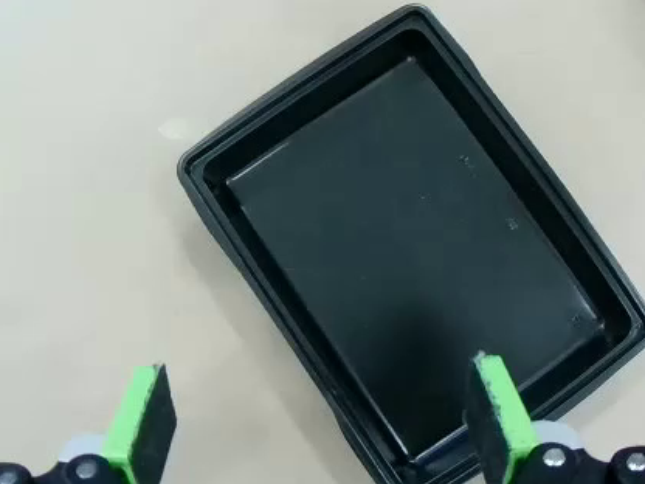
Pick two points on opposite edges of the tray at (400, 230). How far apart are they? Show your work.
Real span ≈ 13.4 cm
Opposite edges: (288, 340), (545, 164)
Span in the image = √((545 − 288)² + (340 − 164)²) = 311 px
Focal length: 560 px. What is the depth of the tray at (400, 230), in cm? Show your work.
Distance = focal length × real span / span in the image = 560 × 13.4 / 311 = 24.1 cm
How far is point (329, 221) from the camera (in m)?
0.266
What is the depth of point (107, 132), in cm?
29.1
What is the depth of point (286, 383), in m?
0.257
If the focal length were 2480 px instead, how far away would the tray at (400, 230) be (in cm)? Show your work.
Distance = focal length × real span / span in the image = 2480 × 13.4 / 311 = 106.9 cm
